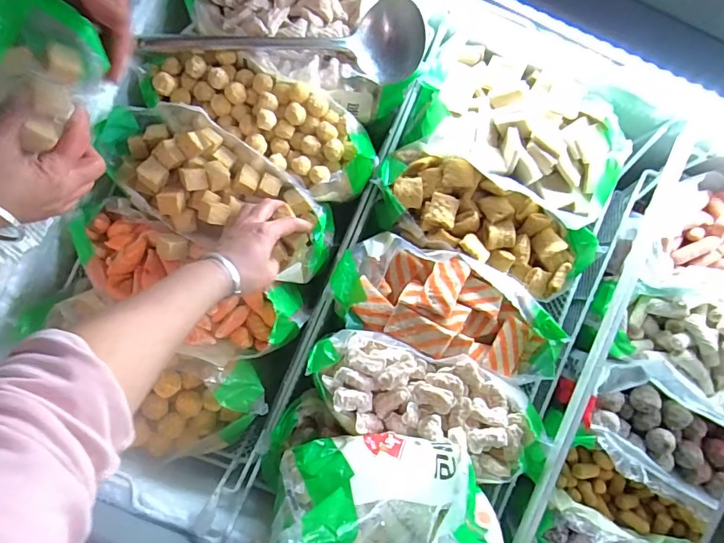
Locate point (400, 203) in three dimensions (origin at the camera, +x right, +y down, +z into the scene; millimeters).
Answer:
(48, -85, 571)

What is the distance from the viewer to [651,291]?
0.59 metres

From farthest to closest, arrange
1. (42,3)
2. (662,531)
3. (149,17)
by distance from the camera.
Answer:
(662,531)
(149,17)
(42,3)

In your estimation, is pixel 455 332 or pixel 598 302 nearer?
pixel 455 332

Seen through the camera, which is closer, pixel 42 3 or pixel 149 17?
pixel 42 3

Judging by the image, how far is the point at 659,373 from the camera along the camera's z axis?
0.56m

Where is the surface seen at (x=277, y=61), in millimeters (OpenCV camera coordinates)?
(-102, -254, 550)

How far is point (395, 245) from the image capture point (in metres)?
0.56

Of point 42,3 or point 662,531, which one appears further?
point 662,531

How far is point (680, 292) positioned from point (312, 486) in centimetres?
49.3

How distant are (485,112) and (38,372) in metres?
0.53

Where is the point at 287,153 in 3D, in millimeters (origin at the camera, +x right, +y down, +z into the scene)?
(-92, -146, 564)

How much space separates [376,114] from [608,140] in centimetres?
29.0

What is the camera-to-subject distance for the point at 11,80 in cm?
36.4

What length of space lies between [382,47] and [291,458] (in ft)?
1.60

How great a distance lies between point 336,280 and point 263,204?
0.414 feet

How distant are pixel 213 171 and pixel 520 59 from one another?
1.319 ft

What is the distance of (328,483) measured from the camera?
45.1cm

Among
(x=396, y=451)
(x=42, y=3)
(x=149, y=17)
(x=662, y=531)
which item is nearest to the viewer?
(x=42, y=3)

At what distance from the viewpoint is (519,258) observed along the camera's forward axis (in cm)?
57.3

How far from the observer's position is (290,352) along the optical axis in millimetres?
658

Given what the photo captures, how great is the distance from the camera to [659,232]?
0.57 metres

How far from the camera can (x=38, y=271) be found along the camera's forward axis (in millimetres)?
552
